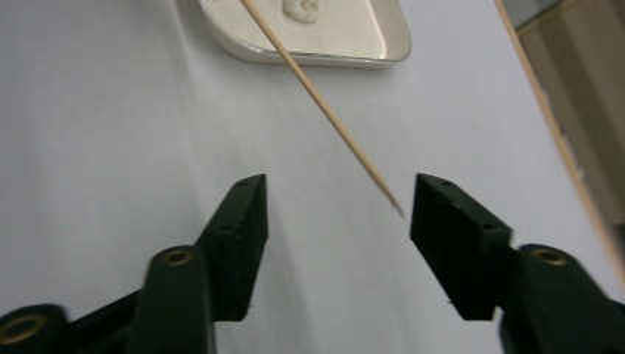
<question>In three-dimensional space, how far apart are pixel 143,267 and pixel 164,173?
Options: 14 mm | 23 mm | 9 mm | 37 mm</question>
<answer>37 mm</answer>
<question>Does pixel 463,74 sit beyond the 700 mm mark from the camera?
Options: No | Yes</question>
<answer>No</answer>
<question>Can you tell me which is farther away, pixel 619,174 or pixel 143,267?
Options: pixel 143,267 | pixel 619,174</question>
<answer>pixel 619,174</answer>
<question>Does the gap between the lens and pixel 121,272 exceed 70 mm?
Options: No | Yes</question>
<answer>Yes</answer>
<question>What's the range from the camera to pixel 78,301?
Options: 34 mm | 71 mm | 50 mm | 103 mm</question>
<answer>103 mm</answer>
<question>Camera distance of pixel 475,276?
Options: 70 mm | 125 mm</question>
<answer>70 mm</answer>
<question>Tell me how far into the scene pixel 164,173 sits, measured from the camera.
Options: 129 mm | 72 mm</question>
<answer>129 mm</answer>
